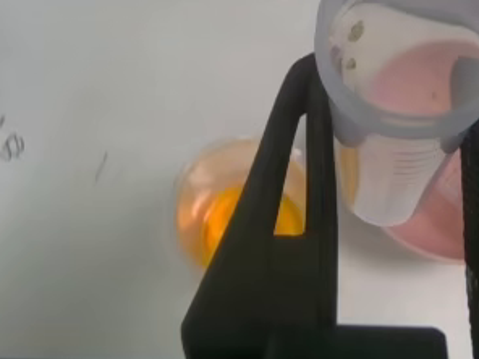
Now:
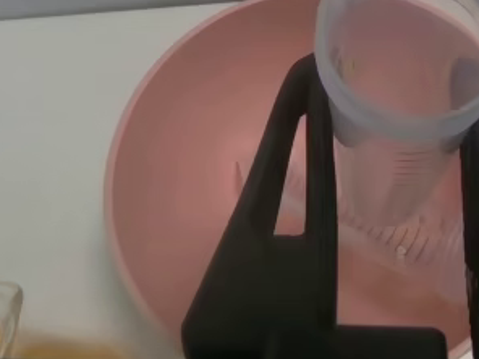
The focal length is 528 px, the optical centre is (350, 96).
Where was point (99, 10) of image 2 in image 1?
out of view
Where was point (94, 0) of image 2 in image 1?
out of view
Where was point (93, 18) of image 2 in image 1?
out of view
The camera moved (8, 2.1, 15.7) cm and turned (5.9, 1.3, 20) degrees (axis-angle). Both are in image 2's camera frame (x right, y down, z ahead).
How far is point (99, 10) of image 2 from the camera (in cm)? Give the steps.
In image 1: out of view, so can't triangulate
Estimated depth: about 30.6 cm
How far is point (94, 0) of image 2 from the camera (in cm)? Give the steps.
In image 1: out of view, so can't triangulate
Estimated depth: about 29.7 cm
